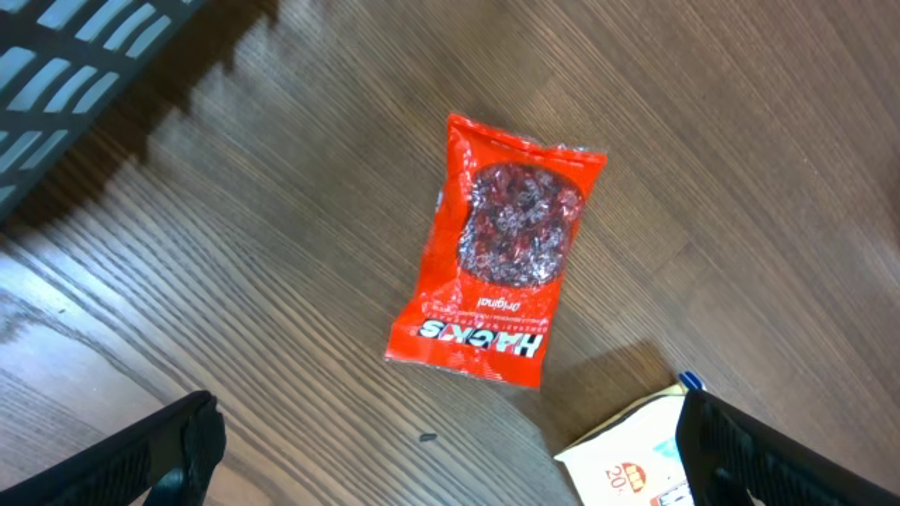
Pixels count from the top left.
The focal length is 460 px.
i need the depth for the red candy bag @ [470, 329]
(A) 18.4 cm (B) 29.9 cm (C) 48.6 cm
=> B
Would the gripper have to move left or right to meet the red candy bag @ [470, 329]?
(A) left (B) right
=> B
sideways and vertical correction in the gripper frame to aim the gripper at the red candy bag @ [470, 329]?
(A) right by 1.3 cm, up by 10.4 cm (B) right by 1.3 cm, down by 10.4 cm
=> B
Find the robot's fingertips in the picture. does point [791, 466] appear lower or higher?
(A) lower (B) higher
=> A
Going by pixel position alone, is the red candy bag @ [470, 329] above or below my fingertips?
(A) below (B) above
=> B
